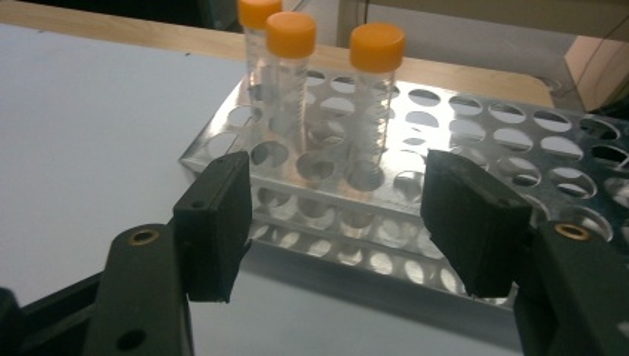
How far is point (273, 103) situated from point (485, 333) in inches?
6.42

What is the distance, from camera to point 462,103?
190 mm

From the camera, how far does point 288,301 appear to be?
0.182 metres

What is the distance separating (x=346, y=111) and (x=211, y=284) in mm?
126

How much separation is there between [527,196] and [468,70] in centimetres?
29.8

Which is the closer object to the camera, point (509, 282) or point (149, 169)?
point (509, 282)

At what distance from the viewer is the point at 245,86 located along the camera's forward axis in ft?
0.637

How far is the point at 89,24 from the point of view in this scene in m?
0.453

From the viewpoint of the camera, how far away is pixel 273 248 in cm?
20.3

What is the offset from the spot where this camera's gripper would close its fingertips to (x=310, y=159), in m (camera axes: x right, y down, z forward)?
(-0.010, -0.015, 0.043)

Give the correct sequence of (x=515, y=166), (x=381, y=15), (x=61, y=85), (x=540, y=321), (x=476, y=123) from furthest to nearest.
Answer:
(x=381, y=15), (x=61, y=85), (x=476, y=123), (x=515, y=166), (x=540, y=321)

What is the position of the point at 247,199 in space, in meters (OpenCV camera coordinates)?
(-0.021, 0.007, 0.099)

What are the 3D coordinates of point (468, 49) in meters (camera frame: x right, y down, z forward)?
(0.862, -0.718, 1.797)

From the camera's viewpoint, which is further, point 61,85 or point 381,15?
point 381,15

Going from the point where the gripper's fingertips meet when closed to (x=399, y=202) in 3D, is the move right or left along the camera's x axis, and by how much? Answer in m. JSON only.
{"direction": "right", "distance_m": 0.028}

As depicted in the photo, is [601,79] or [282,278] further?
[601,79]

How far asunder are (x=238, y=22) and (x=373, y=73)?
6.151 feet

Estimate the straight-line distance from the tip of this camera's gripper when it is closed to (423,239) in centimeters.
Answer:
5.8

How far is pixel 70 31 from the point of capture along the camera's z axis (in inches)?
17.15

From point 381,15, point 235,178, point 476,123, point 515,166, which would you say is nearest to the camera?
point 235,178

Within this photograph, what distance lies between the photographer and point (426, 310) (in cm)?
17.8

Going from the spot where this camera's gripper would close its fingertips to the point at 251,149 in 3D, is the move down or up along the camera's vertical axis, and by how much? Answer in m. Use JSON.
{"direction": "up", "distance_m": 0.021}

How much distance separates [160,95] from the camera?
0.311 m

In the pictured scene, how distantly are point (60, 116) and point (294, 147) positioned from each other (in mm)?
257

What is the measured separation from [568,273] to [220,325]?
16.3 centimetres

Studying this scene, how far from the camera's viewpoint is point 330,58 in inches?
15.77

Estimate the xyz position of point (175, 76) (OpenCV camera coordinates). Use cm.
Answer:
(-14.3, -10.5, 33.2)
